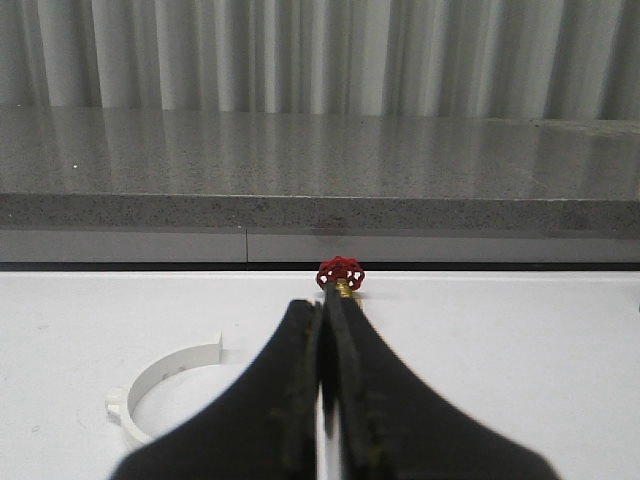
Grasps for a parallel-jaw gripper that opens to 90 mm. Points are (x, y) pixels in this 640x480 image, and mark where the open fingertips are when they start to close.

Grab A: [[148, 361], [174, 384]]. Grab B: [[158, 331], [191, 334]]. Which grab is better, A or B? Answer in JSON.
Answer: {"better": "A", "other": "misses"}

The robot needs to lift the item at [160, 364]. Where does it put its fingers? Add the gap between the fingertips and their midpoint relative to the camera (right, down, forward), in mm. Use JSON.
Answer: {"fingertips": [[129, 365], [197, 376]], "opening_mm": 62, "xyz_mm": [-132, 128, 412]}

